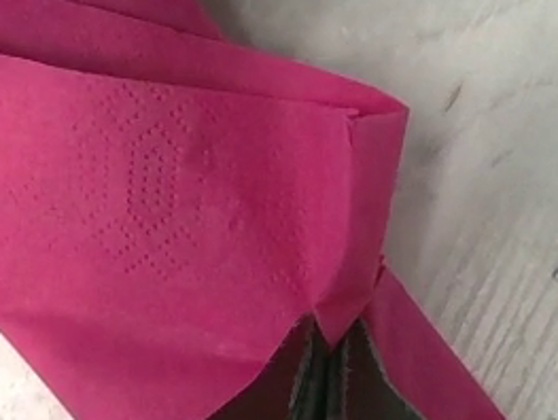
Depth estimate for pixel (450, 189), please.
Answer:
Around 16.8 cm.
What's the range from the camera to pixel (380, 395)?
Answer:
It's roughly 10.2 cm from the lens.
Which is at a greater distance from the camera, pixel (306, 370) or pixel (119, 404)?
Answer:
Pixel (119, 404) is more distant.
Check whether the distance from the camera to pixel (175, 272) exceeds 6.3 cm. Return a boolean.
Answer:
true
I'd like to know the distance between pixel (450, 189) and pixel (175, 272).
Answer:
Roughly 5.8 cm in a straight line.
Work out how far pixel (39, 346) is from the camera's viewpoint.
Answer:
It's roughly 16.9 cm from the lens.
